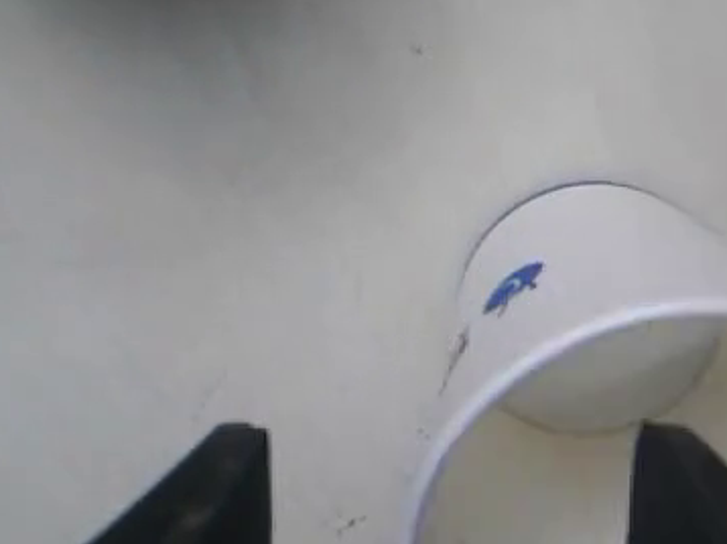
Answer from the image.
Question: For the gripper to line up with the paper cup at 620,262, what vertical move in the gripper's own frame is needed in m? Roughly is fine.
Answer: 0.02m up

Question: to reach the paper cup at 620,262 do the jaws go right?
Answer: yes

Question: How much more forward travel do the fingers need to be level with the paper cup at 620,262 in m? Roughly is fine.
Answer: roughly 0.02m

